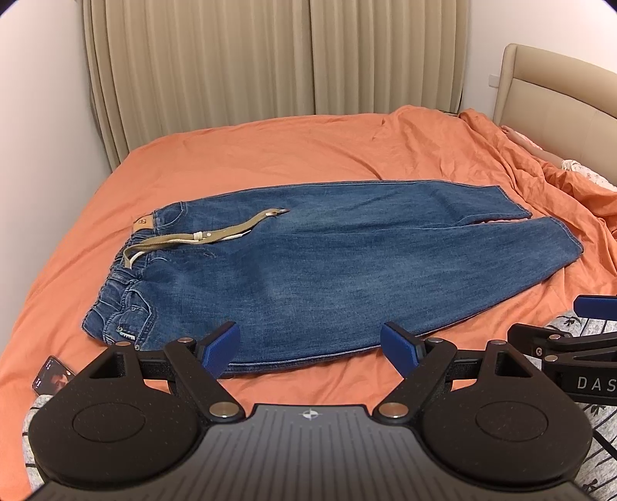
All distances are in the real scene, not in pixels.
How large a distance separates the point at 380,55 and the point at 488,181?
128.9cm

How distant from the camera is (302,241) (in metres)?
0.458

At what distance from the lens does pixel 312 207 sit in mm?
562

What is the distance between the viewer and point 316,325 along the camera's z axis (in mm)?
332

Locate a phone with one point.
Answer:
[52,379]

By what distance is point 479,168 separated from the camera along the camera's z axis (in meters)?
0.738

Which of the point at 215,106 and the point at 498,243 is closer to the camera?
the point at 498,243

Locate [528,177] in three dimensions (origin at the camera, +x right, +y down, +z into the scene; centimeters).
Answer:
(64.9, -23.3, 64.4)

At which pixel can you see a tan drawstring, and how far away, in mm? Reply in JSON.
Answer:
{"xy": [201, 235], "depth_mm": 493}

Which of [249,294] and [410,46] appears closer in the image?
[249,294]

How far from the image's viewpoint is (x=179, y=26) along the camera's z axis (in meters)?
1.079

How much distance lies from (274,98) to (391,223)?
4.320 feet

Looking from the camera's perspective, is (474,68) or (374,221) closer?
(374,221)

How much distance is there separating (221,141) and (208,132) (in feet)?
0.561

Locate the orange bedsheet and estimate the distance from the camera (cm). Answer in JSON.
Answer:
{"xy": [270, 162], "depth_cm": 76.0}

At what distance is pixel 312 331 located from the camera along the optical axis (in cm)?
32.4

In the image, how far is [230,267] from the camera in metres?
0.421

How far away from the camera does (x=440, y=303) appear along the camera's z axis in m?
0.345

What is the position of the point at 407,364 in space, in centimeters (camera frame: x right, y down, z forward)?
(3.7, 4.1, 9.9)

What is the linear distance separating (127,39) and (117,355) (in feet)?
5.987
